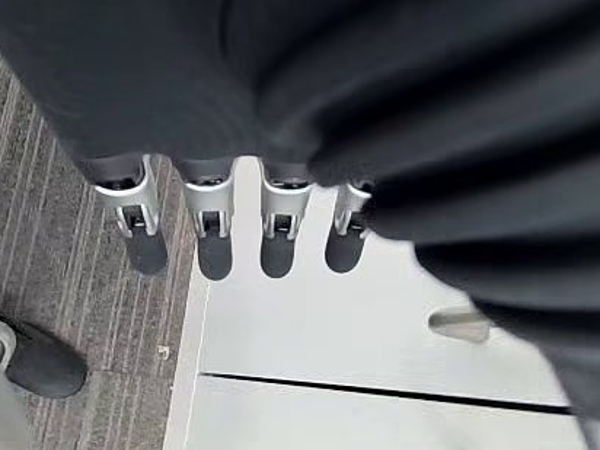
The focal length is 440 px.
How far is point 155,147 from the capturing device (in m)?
0.09

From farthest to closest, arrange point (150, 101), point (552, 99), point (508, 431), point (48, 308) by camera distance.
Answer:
point (48, 308) > point (508, 431) > point (150, 101) > point (552, 99)

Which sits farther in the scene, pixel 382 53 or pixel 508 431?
pixel 508 431

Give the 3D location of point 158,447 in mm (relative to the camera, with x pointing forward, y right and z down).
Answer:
(586, -196, 305)

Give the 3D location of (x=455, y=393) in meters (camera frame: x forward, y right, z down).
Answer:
(0.225, 0.077, 0.085)

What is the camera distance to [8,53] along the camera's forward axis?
0.07 metres

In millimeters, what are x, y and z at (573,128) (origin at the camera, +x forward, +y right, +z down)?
(56, 32, -11)

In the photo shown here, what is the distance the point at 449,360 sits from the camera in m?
0.23

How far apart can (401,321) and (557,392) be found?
0.319 feet

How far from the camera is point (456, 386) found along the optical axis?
226 mm

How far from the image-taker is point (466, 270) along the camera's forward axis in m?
0.07

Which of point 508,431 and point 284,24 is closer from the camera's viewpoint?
point 284,24

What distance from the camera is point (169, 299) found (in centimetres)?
61.7

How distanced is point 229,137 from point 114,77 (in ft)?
0.07

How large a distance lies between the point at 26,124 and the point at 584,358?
64.9cm

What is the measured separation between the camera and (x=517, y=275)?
6.8 cm

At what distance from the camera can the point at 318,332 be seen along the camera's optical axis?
0.35m

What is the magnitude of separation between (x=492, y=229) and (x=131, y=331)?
599 mm

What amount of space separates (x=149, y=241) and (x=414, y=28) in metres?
0.12

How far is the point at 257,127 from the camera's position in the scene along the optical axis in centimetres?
8.0

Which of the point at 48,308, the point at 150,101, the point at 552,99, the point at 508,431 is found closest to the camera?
the point at 552,99

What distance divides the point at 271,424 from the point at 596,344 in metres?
0.37

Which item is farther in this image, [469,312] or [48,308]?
[48,308]
